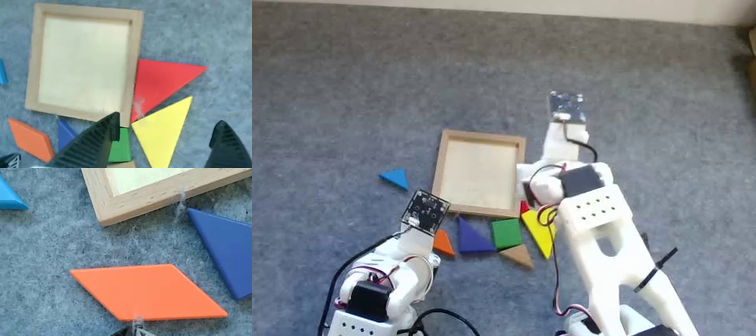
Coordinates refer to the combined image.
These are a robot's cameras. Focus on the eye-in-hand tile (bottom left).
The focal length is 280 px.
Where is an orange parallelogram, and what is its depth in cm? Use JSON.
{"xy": [147, 291], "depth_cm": 12.6}
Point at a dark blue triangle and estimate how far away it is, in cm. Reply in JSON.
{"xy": [250, 250], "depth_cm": 12.3}
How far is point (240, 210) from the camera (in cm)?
13.3
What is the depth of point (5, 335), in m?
0.14
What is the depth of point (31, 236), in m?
0.14
